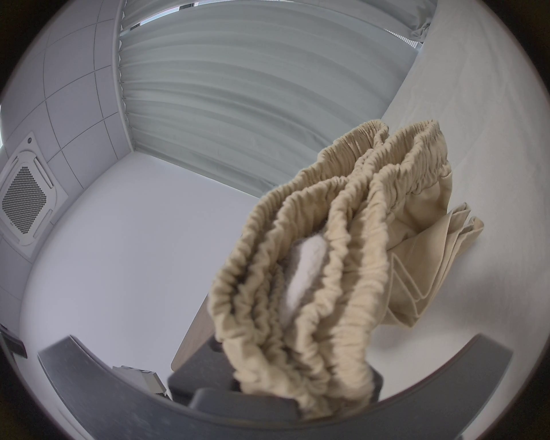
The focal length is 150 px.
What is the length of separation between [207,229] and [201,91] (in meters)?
1.081

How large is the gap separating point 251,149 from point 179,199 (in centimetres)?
79.5

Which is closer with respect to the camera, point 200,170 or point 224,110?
point 224,110

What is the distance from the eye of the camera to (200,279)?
2.924 ft

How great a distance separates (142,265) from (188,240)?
395 millimetres

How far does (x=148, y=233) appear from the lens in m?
0.961

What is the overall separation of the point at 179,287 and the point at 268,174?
109.6 centimetres

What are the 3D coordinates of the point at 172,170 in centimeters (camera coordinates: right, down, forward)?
(-113.4, -55.5, 140.6)

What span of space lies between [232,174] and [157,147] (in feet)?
3.386

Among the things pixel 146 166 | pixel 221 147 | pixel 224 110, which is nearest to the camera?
pixel 224 110

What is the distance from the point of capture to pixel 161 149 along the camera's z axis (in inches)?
52.16

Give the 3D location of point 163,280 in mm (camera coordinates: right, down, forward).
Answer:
(-746, 402, 815)

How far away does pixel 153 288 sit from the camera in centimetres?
76.3

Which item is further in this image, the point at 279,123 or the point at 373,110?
the point at 279,123

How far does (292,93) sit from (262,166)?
60.7cm

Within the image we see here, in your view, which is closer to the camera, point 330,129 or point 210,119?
point 330,129

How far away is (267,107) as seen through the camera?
837mm

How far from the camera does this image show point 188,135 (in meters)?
1.140

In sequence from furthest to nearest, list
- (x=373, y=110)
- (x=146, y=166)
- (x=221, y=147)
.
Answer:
(x=146, y=166)
(x=221, y=147)
(x=373, y=110)

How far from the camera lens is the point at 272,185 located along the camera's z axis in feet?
4.263

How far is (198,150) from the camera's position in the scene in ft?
4.047

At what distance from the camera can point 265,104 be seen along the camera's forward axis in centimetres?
82.0

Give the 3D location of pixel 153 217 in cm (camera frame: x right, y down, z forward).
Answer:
(-102.5, -2.5, 105.3)
